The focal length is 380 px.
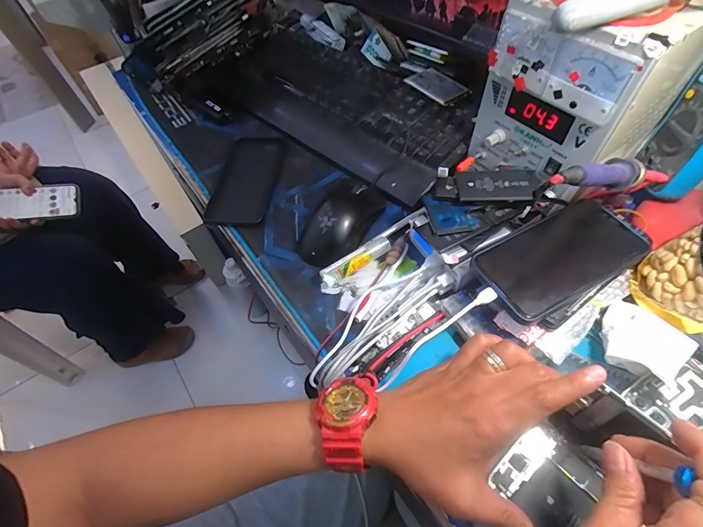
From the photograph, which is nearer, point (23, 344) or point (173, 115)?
point (173, 115)

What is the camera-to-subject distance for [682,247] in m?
0.32

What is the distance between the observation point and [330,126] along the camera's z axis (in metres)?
0.53

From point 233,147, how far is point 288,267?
234 mm

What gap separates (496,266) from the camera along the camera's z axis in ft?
1.14

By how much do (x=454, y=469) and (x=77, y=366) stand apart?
4.636ft

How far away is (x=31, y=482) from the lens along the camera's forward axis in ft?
0.89

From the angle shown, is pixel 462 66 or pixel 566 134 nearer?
pixel 566 134

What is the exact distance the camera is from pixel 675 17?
29.6 cm

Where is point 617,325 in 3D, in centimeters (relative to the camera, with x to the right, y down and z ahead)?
(24.0, 5.6, 33.7)

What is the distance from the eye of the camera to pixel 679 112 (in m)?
0.40

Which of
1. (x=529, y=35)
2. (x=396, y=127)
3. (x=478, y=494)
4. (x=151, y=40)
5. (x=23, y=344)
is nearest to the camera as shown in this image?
(x=478, y=494)

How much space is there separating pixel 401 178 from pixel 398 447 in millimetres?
315

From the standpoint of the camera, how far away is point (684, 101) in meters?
0.39

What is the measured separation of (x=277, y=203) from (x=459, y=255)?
25.0cm

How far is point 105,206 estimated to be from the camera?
1.07m

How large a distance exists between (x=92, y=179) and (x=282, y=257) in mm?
838

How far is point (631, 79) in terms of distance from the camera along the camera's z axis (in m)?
0.29

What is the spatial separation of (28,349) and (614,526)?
141.1 cm

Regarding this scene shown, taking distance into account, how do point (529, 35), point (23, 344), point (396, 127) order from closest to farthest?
point (529, 35) → point (396, 127) → point (23, 344)

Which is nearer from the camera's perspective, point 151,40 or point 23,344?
point 151,40

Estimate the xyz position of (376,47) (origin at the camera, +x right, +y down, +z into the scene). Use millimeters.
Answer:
(42, -355, 610)

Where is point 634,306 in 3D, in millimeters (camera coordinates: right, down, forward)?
(265, 40, 348)
